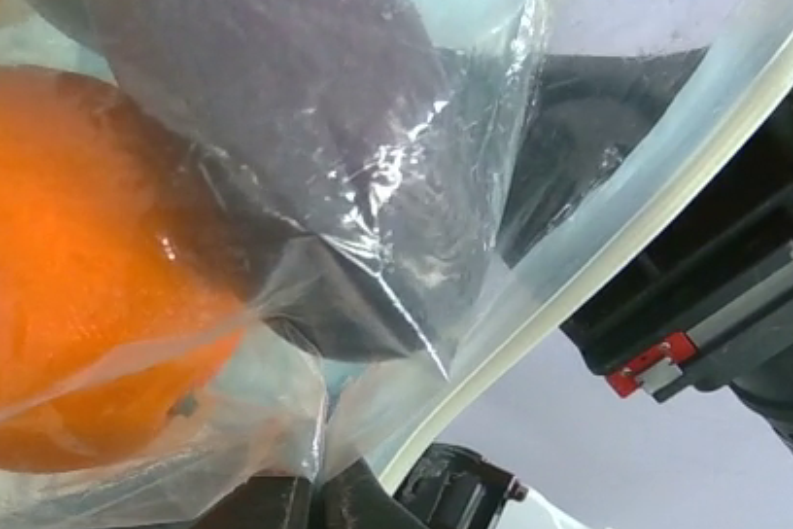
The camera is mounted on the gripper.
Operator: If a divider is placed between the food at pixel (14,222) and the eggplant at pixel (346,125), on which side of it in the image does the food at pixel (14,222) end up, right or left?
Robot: Left.
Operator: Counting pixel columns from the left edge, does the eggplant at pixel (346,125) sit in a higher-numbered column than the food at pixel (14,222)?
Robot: Yes.
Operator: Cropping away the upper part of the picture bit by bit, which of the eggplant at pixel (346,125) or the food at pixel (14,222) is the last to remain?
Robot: The food.
